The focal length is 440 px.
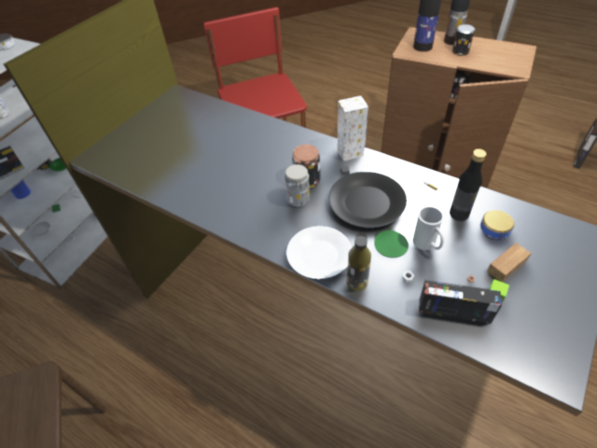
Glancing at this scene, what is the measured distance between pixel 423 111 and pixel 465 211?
3.316ft

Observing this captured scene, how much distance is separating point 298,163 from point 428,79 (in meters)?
1.000

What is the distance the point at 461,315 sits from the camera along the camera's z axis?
3.474ft

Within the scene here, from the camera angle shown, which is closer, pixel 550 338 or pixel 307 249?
pixel 550 338

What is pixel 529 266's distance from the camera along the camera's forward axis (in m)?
1.158

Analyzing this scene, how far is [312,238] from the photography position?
124.8 centimetres

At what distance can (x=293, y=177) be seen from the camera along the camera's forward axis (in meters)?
1.256

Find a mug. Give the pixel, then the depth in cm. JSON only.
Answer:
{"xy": [428, 231], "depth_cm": 114.9}

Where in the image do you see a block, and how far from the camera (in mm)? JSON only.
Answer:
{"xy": [508, 262], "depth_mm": 1128}

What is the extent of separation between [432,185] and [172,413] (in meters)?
1.411

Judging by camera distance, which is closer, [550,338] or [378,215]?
[550,338]

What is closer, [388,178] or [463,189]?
[463,189]

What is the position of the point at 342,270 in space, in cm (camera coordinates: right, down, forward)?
(11.7, 12.2, 115.5)

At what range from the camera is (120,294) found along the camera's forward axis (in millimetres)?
2248

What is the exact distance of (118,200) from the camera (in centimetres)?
180.6

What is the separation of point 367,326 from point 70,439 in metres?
1.352

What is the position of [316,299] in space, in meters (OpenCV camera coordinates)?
(0.090, 0.373, 2.170)

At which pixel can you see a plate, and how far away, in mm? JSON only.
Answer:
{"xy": [367, 199], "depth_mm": 1343}

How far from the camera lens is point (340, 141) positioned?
1437mm

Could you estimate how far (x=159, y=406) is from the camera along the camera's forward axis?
1867 mm
